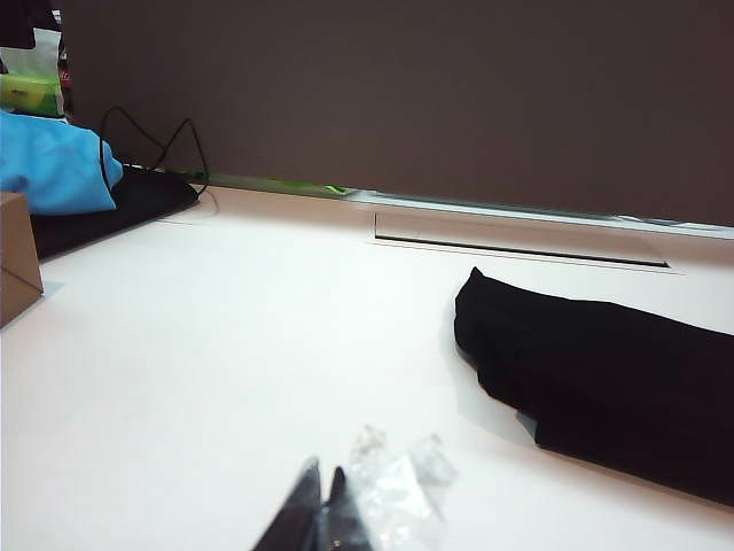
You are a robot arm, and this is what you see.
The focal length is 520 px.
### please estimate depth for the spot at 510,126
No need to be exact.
It's 0.71 m away.

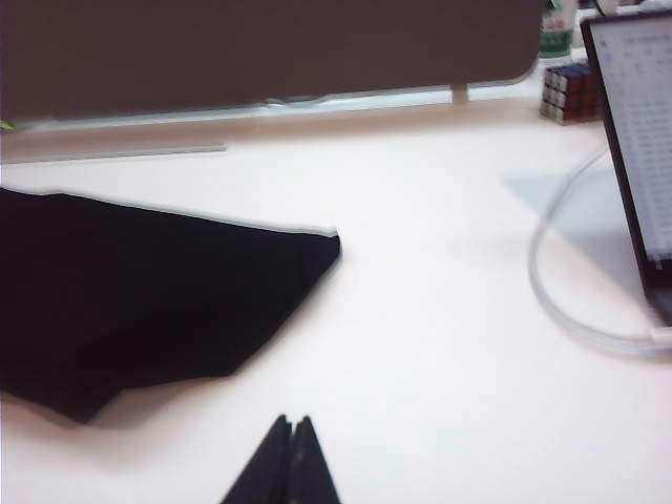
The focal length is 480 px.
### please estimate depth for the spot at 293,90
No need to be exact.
It's 0.70 m away.

